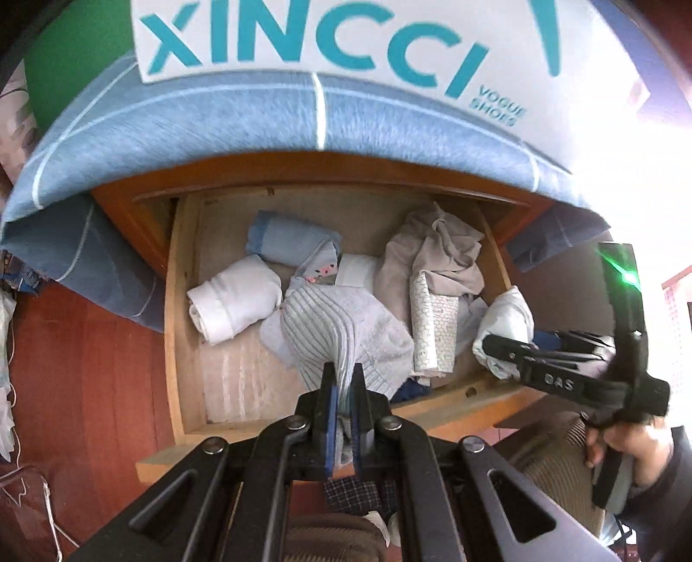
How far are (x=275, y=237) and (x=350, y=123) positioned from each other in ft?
0.684

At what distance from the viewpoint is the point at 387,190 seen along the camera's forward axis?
380 millimetres

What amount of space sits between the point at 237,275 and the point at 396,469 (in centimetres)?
23.8

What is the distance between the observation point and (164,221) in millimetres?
221

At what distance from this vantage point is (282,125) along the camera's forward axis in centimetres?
8.0

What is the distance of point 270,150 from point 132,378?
627 mm

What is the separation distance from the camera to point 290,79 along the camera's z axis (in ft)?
0.289

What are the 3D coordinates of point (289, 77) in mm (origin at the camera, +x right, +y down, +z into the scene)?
(-24, -100, 89)

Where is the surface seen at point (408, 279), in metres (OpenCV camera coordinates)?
(0.070, -0.017, 0.271)

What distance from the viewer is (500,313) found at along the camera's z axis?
0.212 m

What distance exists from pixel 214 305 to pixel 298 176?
14.1 centimetres

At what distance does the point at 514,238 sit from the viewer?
32.2cm

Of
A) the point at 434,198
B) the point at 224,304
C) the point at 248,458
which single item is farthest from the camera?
the point at 434,198

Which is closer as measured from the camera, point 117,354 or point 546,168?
point 546,168

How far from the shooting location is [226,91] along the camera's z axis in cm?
7.6

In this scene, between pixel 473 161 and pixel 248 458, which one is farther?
pixel 473 161

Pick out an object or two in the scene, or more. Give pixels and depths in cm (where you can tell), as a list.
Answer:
- XINCCI shoe bag [329,39]
- light blue roll [286,237]: 28.4 cm
- white roll [237,302]: 24.3 cm
- blue bedspread [259,120]: 7.8 cm
- open wooden drawer [181,345]: 21.1 cm

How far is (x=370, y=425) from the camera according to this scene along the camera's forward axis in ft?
0.256
